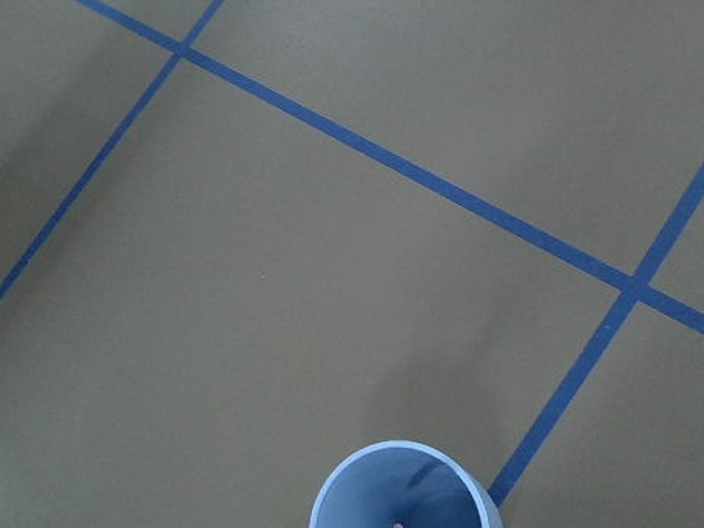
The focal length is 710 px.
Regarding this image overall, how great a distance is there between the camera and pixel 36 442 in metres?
0.505

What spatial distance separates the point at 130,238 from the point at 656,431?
15.06 inches

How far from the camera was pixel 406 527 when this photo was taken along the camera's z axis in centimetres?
39.3

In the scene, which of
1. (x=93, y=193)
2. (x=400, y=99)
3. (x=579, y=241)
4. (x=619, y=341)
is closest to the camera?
(x=619, y=341)

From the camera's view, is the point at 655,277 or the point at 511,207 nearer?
the point at 655,277

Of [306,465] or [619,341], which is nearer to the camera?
[619,341]

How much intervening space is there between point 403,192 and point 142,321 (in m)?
0.206

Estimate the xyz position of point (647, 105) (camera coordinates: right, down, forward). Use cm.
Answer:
(17.9, -9.6, 43.2)

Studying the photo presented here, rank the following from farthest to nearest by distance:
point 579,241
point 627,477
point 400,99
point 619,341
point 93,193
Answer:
1. point 93,193
2. point 400,99
3. point 579,241
4. point 619,341
5. point 627,477

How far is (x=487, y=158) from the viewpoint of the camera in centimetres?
45.7

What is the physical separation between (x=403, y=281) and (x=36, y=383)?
284 mm

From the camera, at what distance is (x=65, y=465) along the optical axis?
0.490 meters

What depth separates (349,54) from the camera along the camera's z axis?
52.6 cm

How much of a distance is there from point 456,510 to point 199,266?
0.800 feet

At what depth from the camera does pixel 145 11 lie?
62.0 cm

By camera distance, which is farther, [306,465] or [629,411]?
[306,465]

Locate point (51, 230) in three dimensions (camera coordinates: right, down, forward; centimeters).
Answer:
(-23.7, -2.6, 57.0)

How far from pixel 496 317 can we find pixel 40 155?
0.409 metres

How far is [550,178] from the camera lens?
438 mm

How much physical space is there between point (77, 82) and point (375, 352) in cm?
37.1

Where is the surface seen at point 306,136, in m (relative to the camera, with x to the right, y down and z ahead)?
(-0.032, -0.091, 0.513)

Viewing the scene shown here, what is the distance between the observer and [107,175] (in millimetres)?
569

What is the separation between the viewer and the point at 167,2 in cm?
61.4
